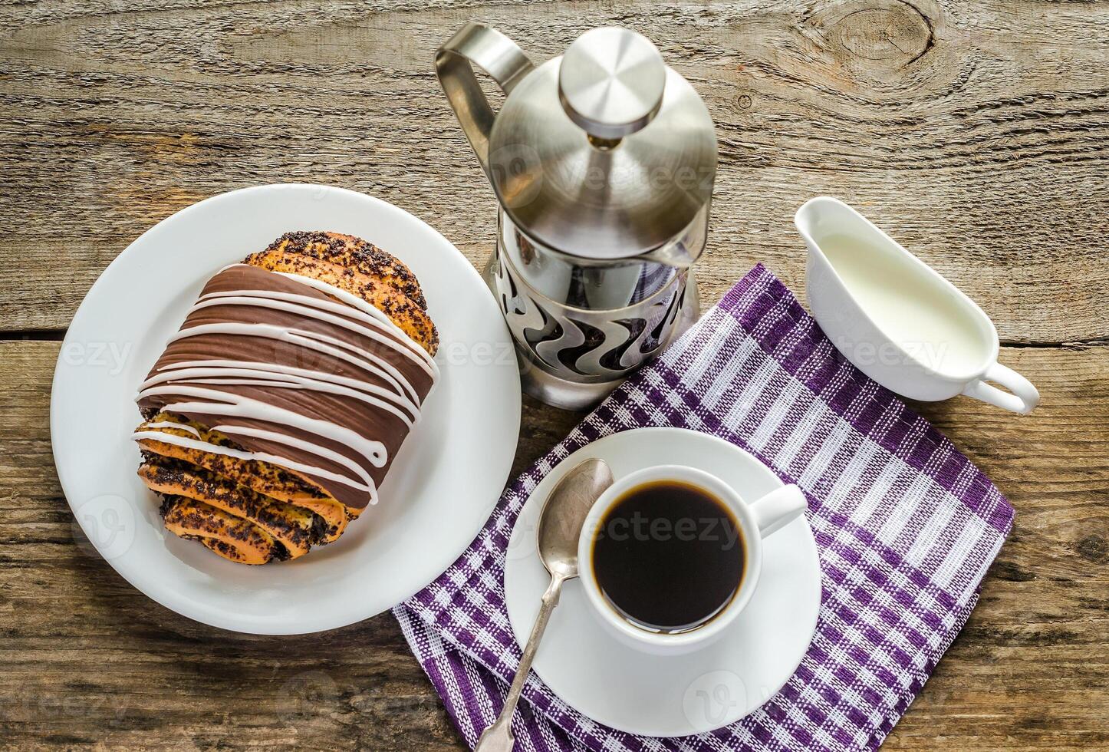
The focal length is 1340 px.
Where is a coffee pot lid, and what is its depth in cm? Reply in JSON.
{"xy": [604, 149], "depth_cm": 49.1}
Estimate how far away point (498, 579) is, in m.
0.621
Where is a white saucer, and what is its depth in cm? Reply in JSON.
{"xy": [412, 485], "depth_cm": 62.8}
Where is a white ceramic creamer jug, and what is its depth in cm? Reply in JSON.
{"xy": [900, 314], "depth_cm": 63.7}
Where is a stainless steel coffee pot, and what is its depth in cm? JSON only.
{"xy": [586, 199], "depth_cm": 49.7}
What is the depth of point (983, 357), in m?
0.625
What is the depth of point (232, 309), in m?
0.582
